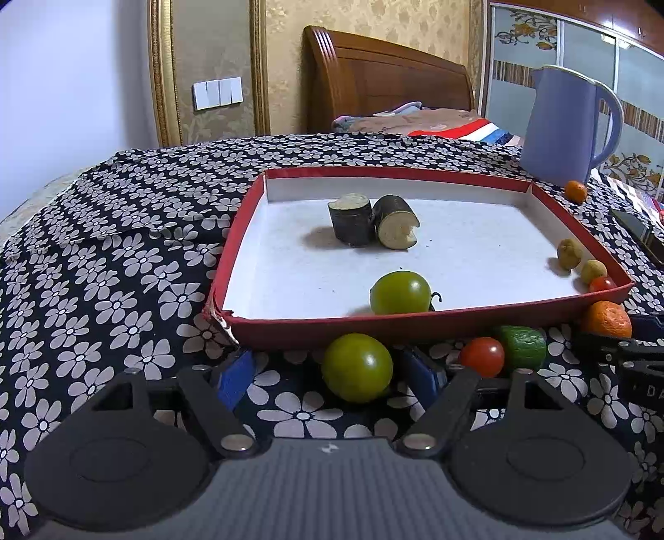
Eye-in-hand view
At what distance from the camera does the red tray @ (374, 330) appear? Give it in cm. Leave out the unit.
15.3
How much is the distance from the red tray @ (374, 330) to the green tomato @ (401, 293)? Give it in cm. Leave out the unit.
2.9
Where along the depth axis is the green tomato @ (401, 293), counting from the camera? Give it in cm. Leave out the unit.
16.8
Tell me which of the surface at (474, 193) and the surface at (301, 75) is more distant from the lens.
surface at (301, 75)
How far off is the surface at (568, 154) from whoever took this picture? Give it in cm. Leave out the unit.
41.2
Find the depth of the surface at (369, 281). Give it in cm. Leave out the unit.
21.8
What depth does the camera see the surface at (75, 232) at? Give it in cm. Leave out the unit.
28.6
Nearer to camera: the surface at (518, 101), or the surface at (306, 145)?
surface at (306, 145)
